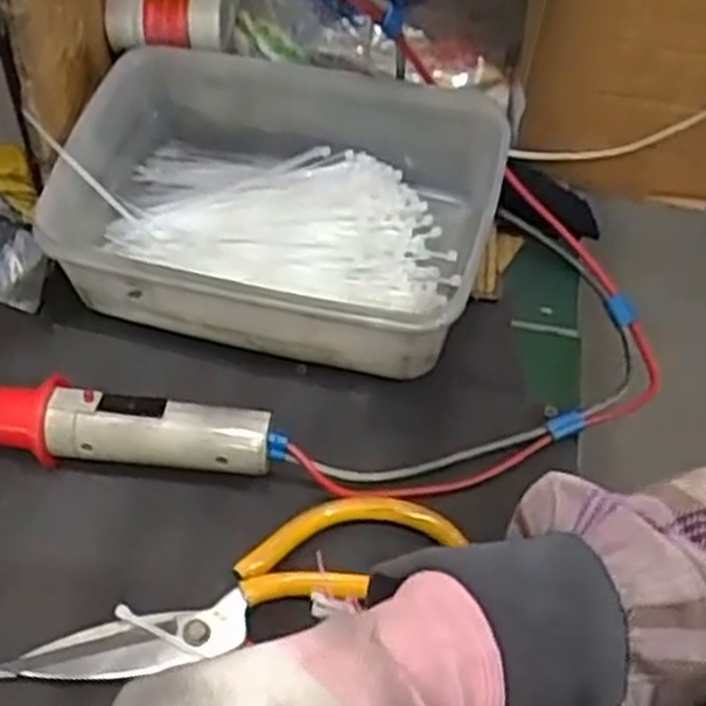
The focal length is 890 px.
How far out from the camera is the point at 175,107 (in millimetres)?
551

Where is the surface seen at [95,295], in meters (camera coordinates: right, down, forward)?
(-0.141, -0.031, 0.480)

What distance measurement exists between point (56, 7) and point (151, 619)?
0.32m

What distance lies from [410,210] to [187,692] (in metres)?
0.34

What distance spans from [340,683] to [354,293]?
0.27 meters

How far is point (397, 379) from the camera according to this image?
0.47 metres

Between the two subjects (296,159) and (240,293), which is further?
(296,159)

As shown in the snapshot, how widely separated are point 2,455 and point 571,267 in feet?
1.10

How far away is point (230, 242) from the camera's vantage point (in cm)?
50.8

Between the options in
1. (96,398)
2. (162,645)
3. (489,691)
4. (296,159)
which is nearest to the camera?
(489,691)

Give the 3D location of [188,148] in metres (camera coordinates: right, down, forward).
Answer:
(-0.104, -0.126, 0.567)

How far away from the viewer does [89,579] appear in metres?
0.39

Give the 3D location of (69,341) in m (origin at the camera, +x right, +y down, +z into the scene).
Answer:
(-0.158, -0.006, 0.487)

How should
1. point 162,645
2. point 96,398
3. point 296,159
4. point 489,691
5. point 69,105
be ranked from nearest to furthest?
point 489,691 < point 162,645 < point 96,398 < point 69,105 < point 296,159

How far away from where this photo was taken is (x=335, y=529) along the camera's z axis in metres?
0.41

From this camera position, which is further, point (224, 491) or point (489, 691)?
point (224, 491)

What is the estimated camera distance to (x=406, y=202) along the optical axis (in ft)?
1.71

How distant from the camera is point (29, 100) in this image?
1.446 ft

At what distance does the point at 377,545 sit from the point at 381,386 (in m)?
0.09

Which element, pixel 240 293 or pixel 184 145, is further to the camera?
pixel 184 145

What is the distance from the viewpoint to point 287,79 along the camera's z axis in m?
0.52

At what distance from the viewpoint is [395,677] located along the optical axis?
0.827ft

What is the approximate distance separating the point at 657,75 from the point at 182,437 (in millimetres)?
328
